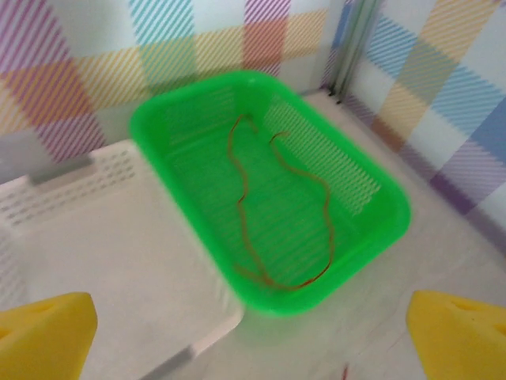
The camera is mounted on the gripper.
**Question:** Splitting the image down the middle, would the left piece hold less or more of the white perforated plastic basket at column 87, row 237 than the right piece?
**Answer:** more

**Question:** If this photo were flipped top to bottom, which half would the part of the bright green plastic basket at column 364, row 178 appear in, right or left?
**Answer:** right

**Question:** If one arm comes in from the left edge of the photo and another from the right, which arm is farther from the bright green plastic basket at column 364, row 178, right or left?
**Answer:** left

